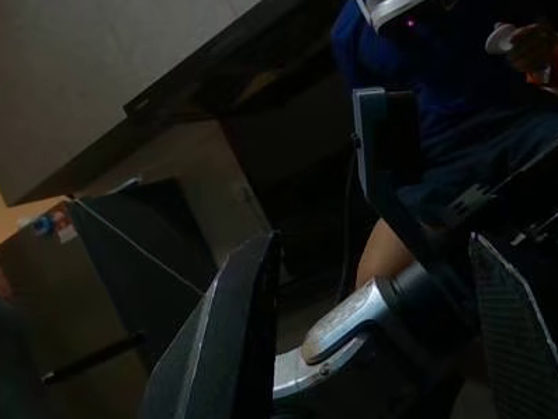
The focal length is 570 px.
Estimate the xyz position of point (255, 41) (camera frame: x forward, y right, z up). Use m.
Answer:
(1.271, -0.054, 0.383)

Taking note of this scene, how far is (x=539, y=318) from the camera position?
7.8 centimetres

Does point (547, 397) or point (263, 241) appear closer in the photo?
point (547, 397)

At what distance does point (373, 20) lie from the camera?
3.420 ft

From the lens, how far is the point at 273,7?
119.3 cm

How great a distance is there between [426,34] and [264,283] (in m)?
1.042

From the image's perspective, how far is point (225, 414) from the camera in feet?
0.227

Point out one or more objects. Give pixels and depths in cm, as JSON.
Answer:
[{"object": "seated person", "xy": [443, 47], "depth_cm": 103.3}]

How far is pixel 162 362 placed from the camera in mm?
79

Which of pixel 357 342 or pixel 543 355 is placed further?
pixel 357 342

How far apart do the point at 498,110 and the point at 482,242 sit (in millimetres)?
1026

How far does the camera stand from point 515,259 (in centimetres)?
9.2

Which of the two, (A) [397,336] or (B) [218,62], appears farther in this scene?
(B) [218,62]

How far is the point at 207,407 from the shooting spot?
0.070m

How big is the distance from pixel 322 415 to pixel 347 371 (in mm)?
26

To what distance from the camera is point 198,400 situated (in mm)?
71

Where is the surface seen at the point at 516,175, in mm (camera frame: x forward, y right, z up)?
(248, 108, 16)

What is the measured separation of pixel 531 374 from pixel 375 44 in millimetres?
1069
